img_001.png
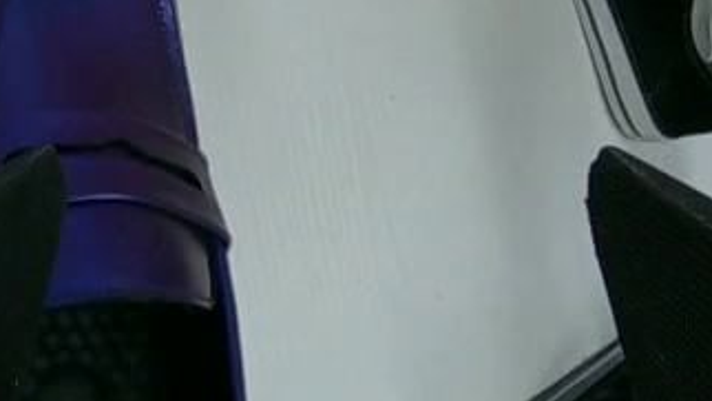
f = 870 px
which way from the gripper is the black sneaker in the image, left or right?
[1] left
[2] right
2
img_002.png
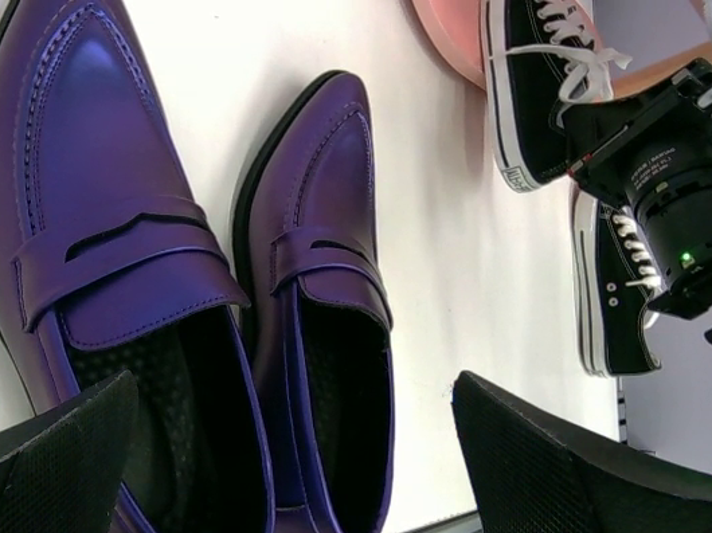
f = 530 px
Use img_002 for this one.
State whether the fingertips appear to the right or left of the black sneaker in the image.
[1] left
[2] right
1
